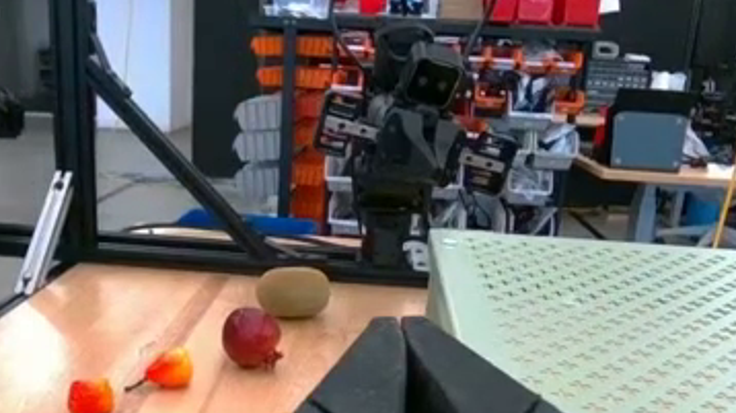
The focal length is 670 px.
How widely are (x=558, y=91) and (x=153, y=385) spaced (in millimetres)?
2081

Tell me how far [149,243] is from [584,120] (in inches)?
77.81

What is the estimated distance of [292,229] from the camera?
2.609m

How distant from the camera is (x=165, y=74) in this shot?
4.869 metres

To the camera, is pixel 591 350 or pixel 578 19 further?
pixel 578 19

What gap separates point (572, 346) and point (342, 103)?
372mm

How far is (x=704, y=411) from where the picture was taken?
21.8 centimetres

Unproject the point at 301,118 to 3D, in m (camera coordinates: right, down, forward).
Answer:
(-0.283, -0.368, 2.799)

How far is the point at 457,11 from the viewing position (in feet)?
7.548

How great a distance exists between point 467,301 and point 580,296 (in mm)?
60

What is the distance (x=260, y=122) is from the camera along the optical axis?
283.3cm

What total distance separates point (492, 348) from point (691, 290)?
0.149 m

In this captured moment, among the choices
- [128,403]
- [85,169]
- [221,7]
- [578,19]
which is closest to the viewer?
[128,403]

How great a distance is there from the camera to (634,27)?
4.634 m

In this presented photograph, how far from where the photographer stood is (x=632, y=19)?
462.8 cm

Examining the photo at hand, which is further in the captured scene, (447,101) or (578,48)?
(578,48)

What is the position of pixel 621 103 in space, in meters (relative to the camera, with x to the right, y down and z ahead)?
(0.840, -0.339, 2.268)

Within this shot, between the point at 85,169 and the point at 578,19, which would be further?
the point at 578,19

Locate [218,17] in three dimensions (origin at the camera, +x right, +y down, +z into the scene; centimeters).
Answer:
(-91.5, -115.5, 407.3)

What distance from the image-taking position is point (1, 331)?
0.574 meters

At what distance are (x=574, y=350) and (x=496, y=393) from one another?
0.638 feet

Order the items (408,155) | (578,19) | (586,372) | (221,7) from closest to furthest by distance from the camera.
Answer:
(586,372) → (408,155) → (578,19) → (221,7)

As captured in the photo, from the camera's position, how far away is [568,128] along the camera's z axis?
2.334 metres
